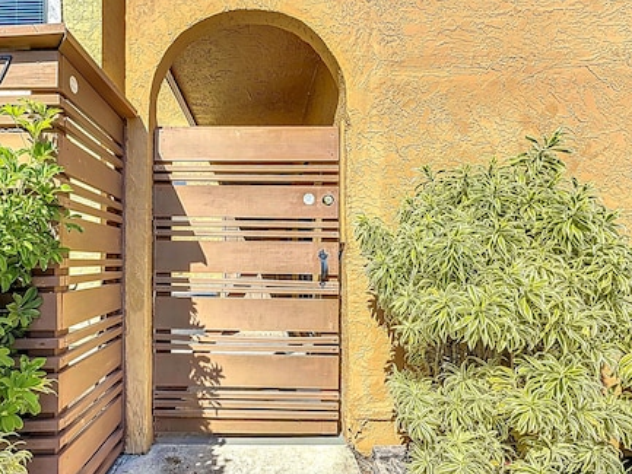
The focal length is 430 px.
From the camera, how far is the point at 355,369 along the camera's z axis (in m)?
4.19

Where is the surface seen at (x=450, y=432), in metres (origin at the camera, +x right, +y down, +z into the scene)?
(0.91, 1.36, 3.12)

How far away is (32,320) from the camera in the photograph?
2.50 metres

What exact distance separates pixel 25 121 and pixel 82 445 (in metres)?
2.29

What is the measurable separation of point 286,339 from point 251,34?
418 cm

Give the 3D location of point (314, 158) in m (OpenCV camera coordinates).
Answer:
(-0.04, -0.80, 4.51)

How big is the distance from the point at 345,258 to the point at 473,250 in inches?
55.2

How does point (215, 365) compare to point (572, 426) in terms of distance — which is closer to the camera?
point (572, 426)

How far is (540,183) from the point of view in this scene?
11.8 ft

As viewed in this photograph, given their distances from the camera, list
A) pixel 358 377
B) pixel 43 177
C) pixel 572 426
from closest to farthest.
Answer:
1. pixel 43 177
2. pixel 572 426
3. pixel 358 377

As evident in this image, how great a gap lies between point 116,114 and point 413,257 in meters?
2.90

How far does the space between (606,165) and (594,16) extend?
141 cm

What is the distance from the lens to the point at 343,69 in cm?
437

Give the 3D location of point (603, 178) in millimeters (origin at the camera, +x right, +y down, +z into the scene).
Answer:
(2636, -530, 4499)

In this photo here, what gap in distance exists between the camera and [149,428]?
3962mm

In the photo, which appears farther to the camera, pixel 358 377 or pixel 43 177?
pixel 358 377

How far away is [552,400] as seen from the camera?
292 cm

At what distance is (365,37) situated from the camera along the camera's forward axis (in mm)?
4376

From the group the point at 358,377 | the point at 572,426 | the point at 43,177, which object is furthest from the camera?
the point at 358,377

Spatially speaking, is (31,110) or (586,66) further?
(586,66)

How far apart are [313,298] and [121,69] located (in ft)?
9.99

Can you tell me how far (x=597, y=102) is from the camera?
4.55 meters

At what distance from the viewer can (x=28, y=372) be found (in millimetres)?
2178
